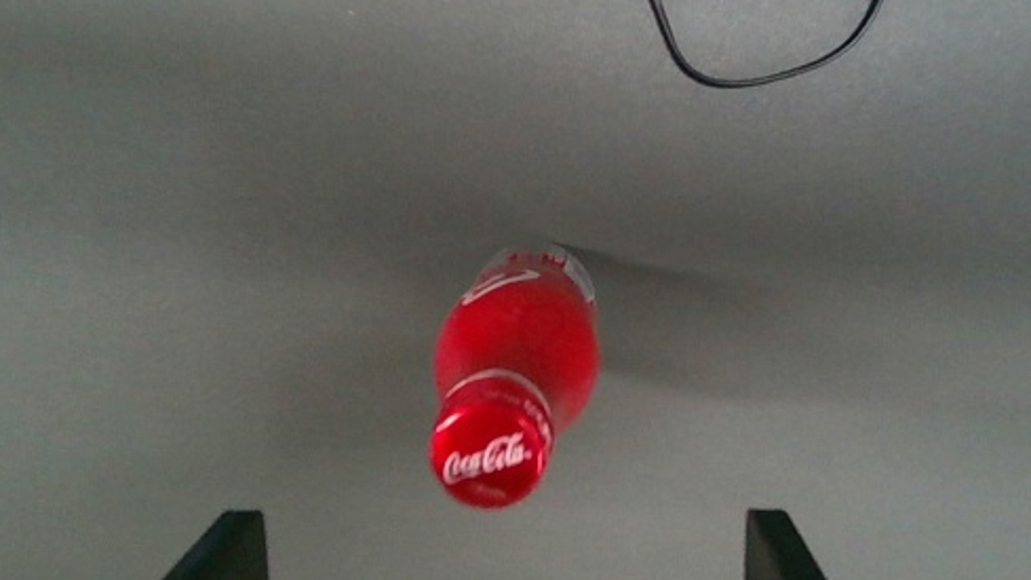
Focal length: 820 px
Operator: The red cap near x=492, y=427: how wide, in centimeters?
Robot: 2.6
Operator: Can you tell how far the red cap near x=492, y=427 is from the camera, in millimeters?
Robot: 181
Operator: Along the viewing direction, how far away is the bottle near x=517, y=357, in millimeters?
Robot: 215
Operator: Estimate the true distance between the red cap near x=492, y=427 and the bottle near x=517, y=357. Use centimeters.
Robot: 3.6
